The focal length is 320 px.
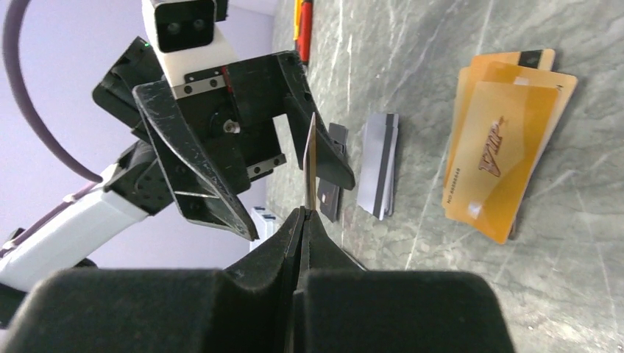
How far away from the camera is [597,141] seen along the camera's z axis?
14.0cm

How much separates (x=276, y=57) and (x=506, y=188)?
18.7 cm

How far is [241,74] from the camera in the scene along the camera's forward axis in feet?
0.80

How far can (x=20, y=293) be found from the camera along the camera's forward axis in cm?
35.9

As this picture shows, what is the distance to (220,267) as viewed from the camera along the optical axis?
86.1 cm

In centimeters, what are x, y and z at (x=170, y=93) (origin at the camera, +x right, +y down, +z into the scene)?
(-9.7, -5.4, 20.9)

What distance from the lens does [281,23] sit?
0.77 m

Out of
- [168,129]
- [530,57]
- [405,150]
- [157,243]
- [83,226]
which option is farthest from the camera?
[157,243]

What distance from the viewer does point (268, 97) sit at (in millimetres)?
261

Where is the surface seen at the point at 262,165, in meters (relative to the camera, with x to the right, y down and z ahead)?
(-0.049, -0.009, 0.280)

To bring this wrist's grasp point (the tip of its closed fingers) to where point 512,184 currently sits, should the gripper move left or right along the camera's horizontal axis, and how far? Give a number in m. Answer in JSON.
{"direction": "right", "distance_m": 0.111}

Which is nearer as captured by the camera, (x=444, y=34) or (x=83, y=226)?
(x=444, y=34)

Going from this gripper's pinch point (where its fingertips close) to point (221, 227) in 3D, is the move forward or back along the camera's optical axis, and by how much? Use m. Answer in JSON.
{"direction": "forward", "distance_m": 0.067}

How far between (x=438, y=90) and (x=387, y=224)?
128mm

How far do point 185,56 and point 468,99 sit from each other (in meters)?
0.20

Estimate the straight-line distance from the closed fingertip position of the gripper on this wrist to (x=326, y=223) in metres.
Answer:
0.30

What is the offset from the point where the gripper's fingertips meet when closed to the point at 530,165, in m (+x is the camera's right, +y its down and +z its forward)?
(0.115, -0.023, 0.013)

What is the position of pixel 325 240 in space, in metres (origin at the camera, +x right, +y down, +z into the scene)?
(0.002, 0.021, 0.101)

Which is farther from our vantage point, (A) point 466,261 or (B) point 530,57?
(A) point 466,261

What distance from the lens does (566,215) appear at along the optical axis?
0.495 ft

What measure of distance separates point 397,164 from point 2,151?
85.8 cm

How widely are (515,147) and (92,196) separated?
379 millimetres

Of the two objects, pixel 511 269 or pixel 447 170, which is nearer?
pixel 511 269

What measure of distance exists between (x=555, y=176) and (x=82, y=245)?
1.430 ft

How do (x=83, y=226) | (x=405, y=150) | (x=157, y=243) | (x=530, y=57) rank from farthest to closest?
(x=157, y=243), (x=83, y=226), (x=405, y=150), (x=530, y=57)

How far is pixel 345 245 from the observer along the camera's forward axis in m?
0.38

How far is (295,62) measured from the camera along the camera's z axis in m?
0.26
